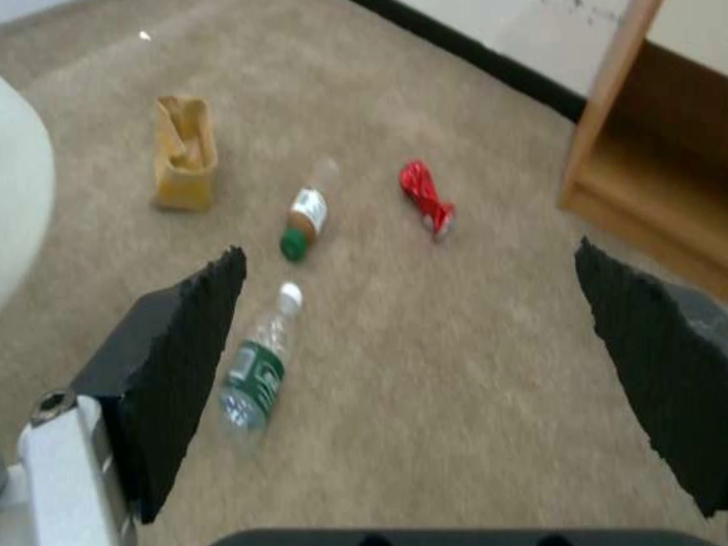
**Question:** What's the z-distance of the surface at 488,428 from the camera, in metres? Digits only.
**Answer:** 0.538

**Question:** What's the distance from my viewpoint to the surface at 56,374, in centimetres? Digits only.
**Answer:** 50.5

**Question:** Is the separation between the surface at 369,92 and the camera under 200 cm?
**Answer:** yes

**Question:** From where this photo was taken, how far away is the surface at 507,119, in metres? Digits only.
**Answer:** 0.966

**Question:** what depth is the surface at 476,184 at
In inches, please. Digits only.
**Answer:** 32.2

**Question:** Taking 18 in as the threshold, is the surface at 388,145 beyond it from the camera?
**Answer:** yes

